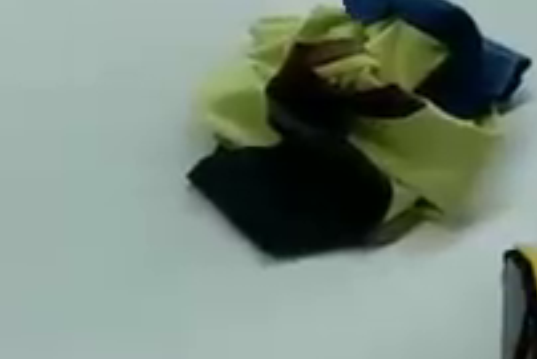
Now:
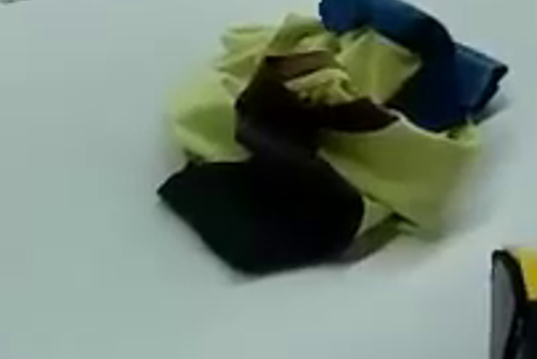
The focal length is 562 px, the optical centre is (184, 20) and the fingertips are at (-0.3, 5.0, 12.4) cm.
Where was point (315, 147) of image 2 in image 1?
[344, 132]
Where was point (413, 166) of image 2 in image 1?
[440, 152]
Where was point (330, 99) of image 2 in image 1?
[360, 85]
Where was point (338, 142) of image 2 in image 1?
[368, 127]
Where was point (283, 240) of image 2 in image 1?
[312, 224]
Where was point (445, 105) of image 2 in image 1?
[472, 93]
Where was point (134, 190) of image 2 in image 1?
[162, 176]
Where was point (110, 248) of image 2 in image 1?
[134, 235]
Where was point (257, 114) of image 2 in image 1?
[287, 99]
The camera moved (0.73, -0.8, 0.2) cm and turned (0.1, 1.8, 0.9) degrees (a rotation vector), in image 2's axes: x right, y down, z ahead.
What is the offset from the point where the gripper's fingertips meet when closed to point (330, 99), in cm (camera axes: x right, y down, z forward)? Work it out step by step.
Same point in image 1: (360, 85)
Lens distortion: small
Corrected for the turn = (360, 85) rotated by (-0.1, -1.8, -0.9) degrees = (342, 83)
Shift in y = 83 - 99 = -16 px
Pixels from centre = 83 - 20 = 63 px
Depth = (focal length * move down - pixels from centre * move ahead) / shift = (562 * (-0.8) - 63 * 0.2) / (-16) = (-449.6 - 12.6) / (-16) = -462.2 / (-16) = 28.9 cm
Right of the camera: about 7.8 cm
Down from the camera: about 4.2 cm
Offset = (right, down, depth) - fingertips = (7.8, 4.2, 28.9) - (-0.3, 5.0, 12.4) = (8.1, -0.8, 16.5) cm
Between the fingers? no
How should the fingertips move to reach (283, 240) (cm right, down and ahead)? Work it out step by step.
Same point in image 1: (312, 224)
Lens distortion: too large to triangulate
Estimated depth: about 26.1 cm
Right of the camera: about 4.9 cm
Down from the camera: about 10.9 cm
Offset = (right, down, depth) - fingertips = (4.9, 10.9, 26.1) - (-0.3, 5.0, 12.4) = (5.2, 5.9, 13.7) cm
Between the fingers? no
